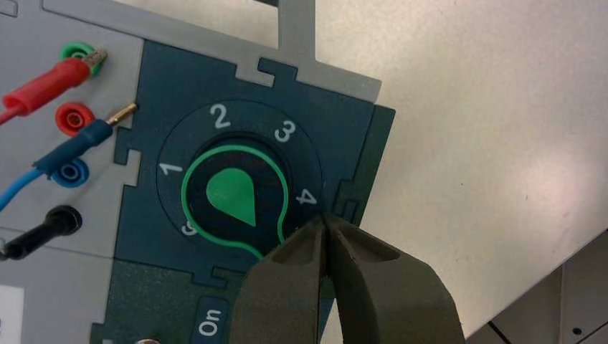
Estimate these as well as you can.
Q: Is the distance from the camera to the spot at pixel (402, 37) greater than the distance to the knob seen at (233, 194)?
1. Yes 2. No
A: 1
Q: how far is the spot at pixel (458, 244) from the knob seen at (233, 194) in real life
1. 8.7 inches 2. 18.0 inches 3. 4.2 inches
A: 1
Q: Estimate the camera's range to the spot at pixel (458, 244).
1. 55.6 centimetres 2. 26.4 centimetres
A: 2
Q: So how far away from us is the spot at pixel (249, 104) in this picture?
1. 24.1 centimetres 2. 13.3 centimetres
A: 2
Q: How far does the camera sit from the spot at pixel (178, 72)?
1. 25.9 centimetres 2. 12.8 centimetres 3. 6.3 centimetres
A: 2
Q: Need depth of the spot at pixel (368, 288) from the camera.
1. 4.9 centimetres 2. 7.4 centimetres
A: 2
